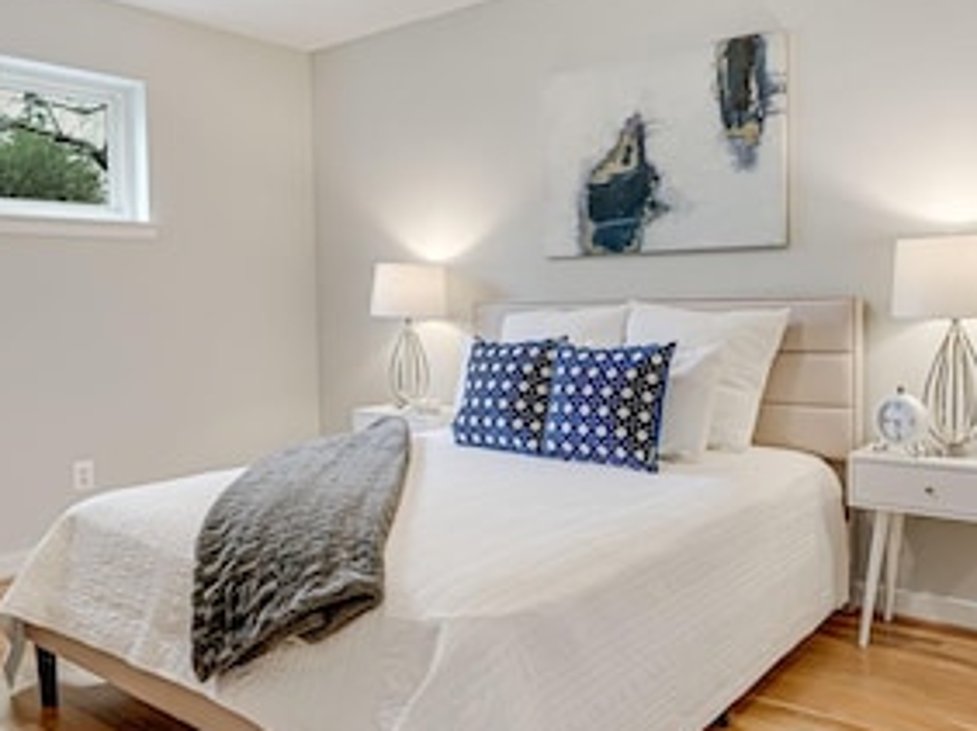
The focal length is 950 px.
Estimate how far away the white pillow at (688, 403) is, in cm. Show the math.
Edges: (695, 347), (682, 461)
Actual span ≈ 35.8 cm
Span in pixels = √((695 - 682)² + (461 - 347)²) = 115 px
Depth = focal length · actual span / span in pixels = 950 · 35.8 / 115 = 295.7 cm
